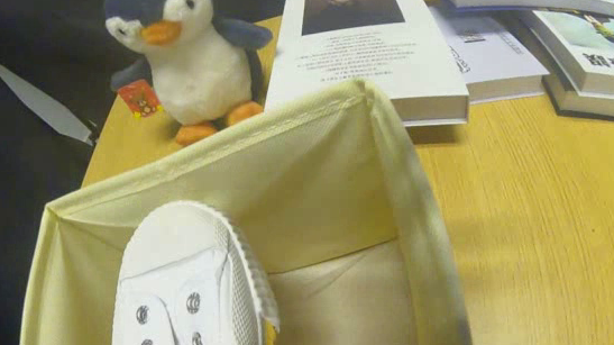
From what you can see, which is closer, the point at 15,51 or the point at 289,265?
the point at 289,265

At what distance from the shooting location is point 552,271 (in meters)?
0.230

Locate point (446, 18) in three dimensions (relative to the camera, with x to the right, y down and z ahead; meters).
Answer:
(0.177, -0.226, 0.399)

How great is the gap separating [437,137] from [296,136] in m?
0.211

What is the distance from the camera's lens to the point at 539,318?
21.3cm

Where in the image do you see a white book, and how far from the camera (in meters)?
(366, 44), 0.337 meters

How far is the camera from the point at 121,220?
19.2cm

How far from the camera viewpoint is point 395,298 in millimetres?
255

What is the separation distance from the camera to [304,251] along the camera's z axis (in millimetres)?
265

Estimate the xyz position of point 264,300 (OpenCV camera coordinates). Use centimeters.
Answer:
(-1.5, 5.5, 13.0)

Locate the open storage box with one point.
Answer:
(433, 280)

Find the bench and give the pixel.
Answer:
(590,280)

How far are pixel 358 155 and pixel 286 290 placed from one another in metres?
0.164

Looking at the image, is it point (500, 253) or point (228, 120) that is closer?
point (500, 253)

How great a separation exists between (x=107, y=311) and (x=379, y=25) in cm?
37.9

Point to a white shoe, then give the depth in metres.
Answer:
[184,325], 0.121 metres

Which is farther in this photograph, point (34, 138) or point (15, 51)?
point (34, 138)

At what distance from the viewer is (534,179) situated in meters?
0.278

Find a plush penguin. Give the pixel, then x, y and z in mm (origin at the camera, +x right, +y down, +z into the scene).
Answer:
(184, 55), at (-114, -140, 342)

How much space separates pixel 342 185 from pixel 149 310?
0.124 metres

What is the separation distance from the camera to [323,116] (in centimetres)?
16.1

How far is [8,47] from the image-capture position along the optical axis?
0.615 metres
